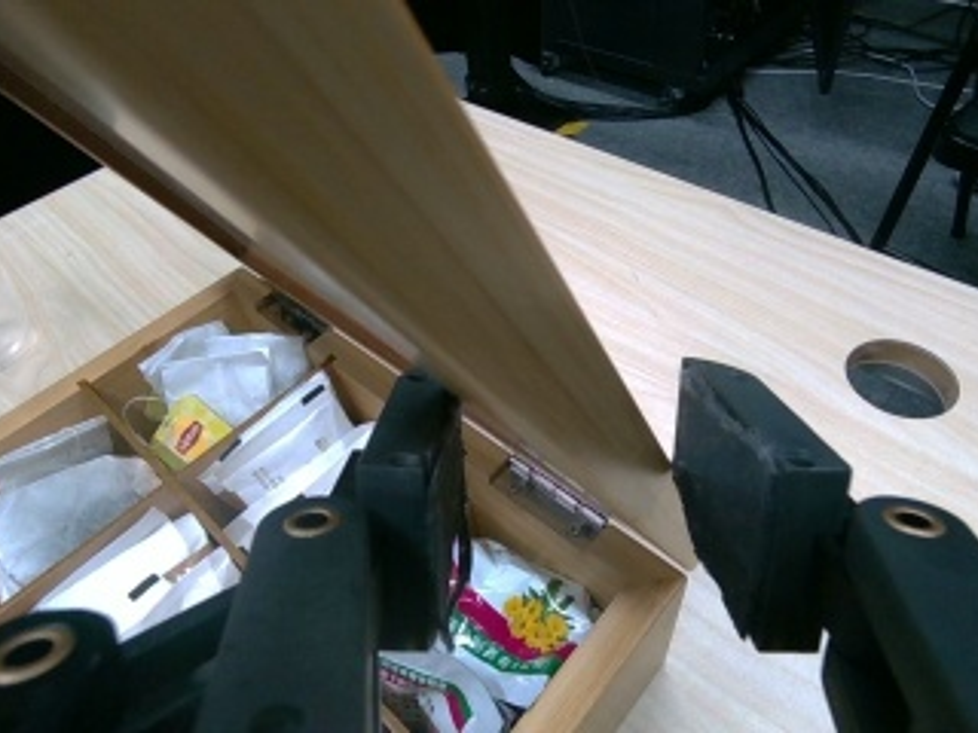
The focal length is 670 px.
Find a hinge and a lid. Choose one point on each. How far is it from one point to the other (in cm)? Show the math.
Hinge: pixel (533, 484), depth ≈ 21.1 cm
Lid: pixel (276, 111), depth ≈ 4.1 cm
Difference in the image plane ≈ 5.7 cm
Depth difference = 21.1 - 4.1 = 17.0 cm
Distance = √(difference in the image plane² + depth difference²) = √(5.7² + 17.0²) = 17.9 cm
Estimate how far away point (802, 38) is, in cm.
191.8
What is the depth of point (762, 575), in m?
0.073
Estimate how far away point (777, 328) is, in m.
0.348
